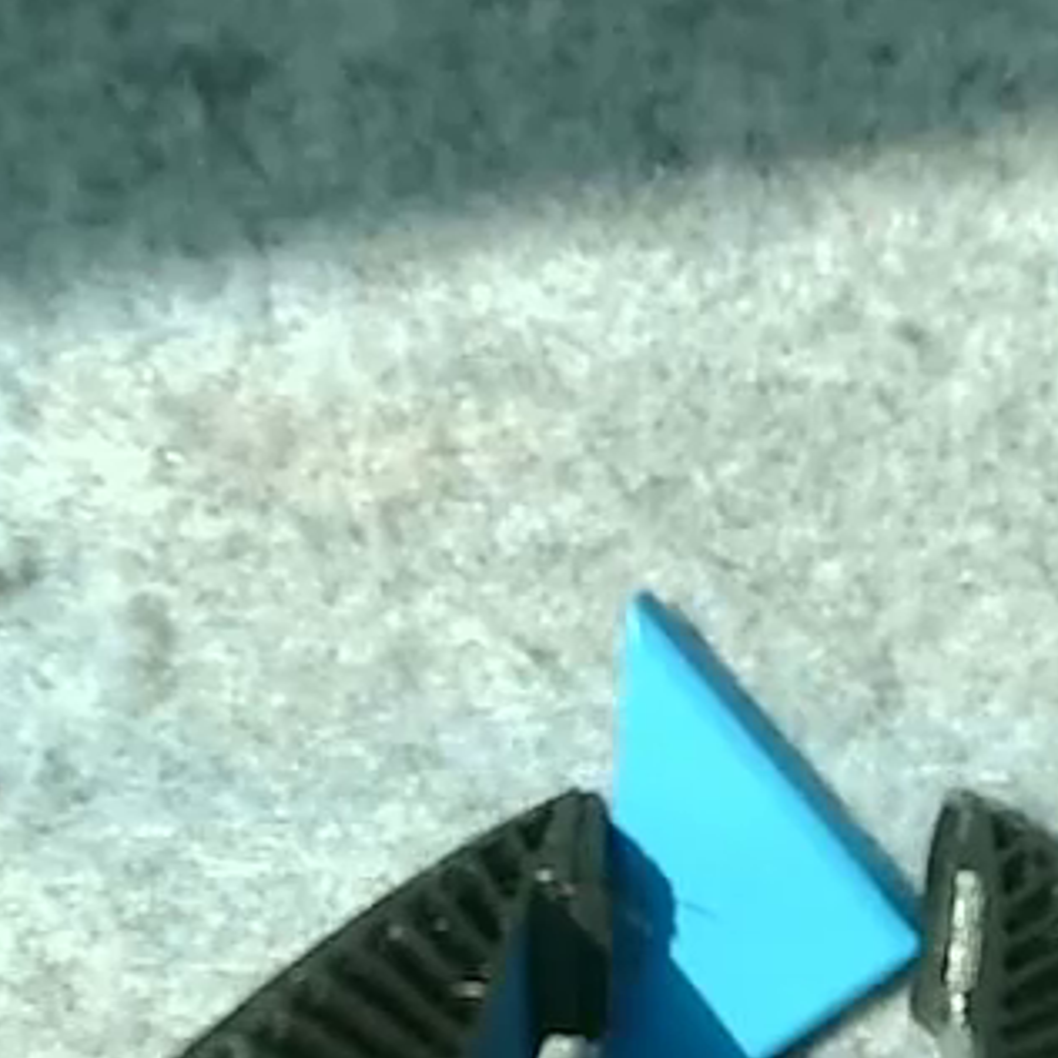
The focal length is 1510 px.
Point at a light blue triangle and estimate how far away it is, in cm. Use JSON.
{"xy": [758, 909], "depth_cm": 11.6}
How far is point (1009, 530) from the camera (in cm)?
11.9
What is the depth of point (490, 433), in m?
0.12
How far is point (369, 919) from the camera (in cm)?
10.4
